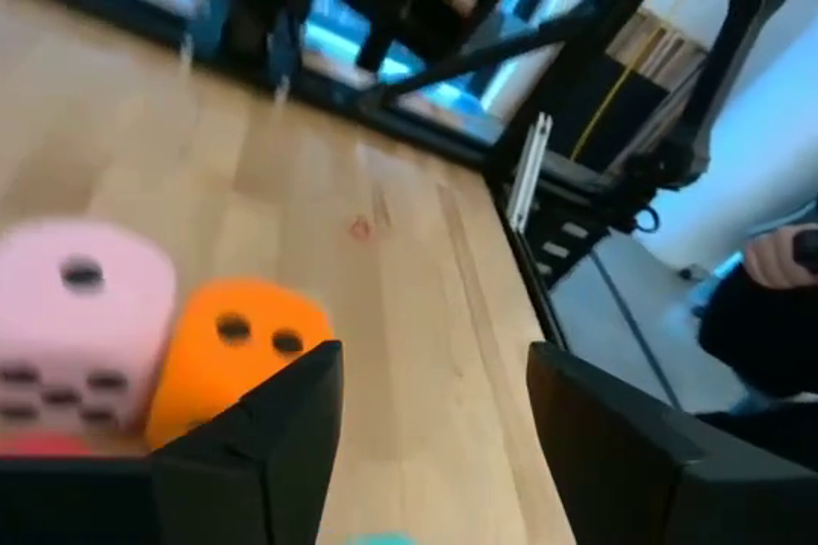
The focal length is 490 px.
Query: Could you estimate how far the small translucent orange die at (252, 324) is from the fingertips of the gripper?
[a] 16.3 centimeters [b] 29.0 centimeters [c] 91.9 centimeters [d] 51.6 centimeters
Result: [a]
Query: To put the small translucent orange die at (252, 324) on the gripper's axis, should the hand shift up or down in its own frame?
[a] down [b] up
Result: [a]
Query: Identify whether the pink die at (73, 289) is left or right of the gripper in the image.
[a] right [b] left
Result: [b]
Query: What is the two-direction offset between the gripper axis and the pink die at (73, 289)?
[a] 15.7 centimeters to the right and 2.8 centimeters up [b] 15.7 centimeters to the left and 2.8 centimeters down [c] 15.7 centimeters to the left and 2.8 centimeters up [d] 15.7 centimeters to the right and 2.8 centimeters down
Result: [b]
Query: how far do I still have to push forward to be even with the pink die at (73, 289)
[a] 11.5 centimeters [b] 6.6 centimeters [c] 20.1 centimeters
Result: [a]
